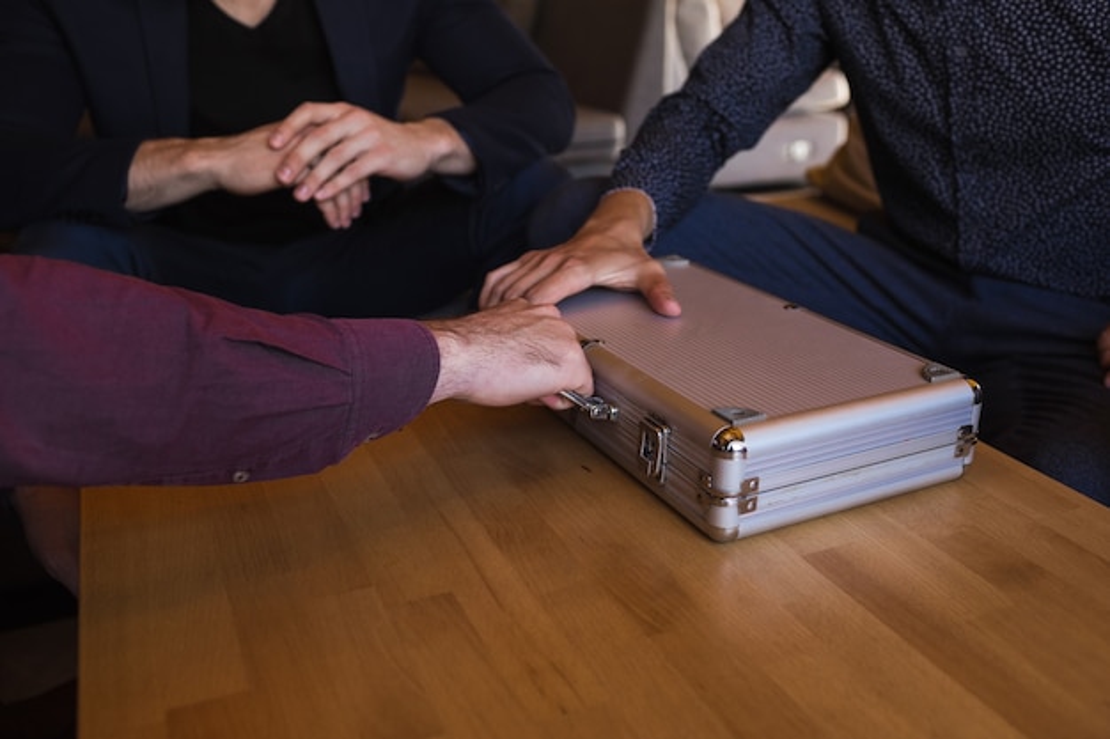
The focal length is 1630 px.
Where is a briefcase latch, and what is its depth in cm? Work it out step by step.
Position in the image: (655, 447)
Endpoints: (653, 415), (660, 484)
Size in the image = sqrt((660 - 653)**2 + (484 - 415)**2) = 69 px
Physical size ~ 5.1 cm
Depth = focal length * physical size / size in the image = 1630 * 5.1 / 69 = 120.5 cm
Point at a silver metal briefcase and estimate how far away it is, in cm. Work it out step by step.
Position in the image: (763, 404)
Endpoints: (593, 365), (972, 451)
Size in the image = sqrt((972 - 593)**2 + (451 - 365)**2) = 389 px
Physical size ~ 29.0 cm
Depth = focal length * physical size / size in the image = 1630 * 29.0 / 389 = 121.5 cm
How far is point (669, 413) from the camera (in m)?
1.193
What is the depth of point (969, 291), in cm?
160.9
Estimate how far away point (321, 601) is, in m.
1.095
